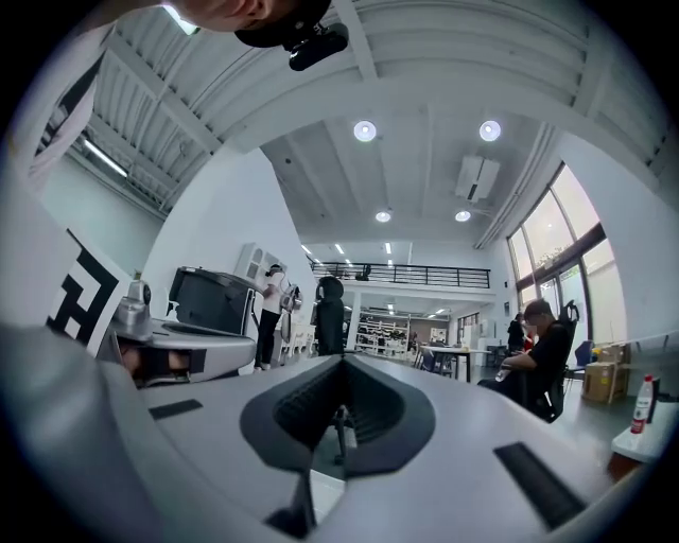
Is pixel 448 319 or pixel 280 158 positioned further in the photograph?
pixel 448 319

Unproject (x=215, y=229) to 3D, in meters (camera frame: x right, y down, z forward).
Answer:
(-1.717, -0.625, 1.783)

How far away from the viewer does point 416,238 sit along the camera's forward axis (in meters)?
5.96

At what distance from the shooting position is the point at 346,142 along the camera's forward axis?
13.086 ft

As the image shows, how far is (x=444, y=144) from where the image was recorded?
3.28 meters

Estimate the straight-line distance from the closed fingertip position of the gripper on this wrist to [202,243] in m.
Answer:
2.37

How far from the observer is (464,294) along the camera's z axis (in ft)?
16.24

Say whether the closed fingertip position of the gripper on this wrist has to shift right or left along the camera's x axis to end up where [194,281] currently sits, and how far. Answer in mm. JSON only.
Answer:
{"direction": "left", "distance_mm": 1095}

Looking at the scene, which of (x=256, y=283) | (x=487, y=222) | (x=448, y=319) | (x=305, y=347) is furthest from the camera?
(x=448, y=319)

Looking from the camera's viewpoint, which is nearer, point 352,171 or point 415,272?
point 352,171

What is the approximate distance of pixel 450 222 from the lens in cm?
561.6

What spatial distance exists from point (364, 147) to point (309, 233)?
14.057 ft

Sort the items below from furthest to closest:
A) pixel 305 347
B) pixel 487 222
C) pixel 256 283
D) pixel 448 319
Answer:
pixel 448 319 > pixel 487 222 > pixel 305 347 > pixel 256 283

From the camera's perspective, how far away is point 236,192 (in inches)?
77.44

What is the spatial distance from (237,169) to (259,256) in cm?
143.4

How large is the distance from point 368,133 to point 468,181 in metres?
3.16

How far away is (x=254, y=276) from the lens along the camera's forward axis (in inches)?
94.46

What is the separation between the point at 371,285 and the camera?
6059mm

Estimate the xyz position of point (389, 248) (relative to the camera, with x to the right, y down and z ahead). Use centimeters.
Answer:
(197.2, -114.9, 656.9)

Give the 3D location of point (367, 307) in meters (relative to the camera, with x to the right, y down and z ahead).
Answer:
(1.037, 1.331, 6.698)

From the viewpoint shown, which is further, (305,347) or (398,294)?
(398,294)

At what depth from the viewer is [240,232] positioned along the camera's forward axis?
2231 mm

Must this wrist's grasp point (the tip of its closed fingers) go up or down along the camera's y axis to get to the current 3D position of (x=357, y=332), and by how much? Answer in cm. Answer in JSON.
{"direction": "down", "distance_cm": 208.7}

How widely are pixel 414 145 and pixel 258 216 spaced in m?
4.56

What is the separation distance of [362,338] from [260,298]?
5.39 meters

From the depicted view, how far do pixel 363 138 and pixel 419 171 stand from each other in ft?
7.71

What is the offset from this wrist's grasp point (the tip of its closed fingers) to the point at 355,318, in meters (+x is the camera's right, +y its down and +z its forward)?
(0.490, 1.585, 5.871)
